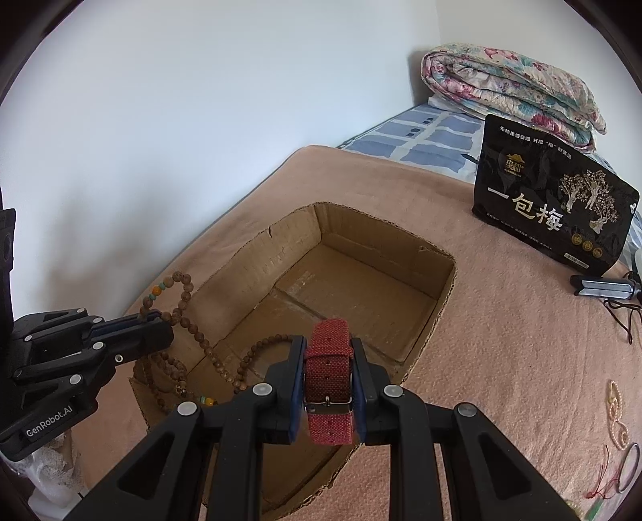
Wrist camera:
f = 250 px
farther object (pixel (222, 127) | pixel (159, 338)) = pixel (222, 127)
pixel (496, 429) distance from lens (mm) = 52
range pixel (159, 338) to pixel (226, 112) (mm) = 359
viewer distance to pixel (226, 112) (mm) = 307
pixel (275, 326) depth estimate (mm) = 234
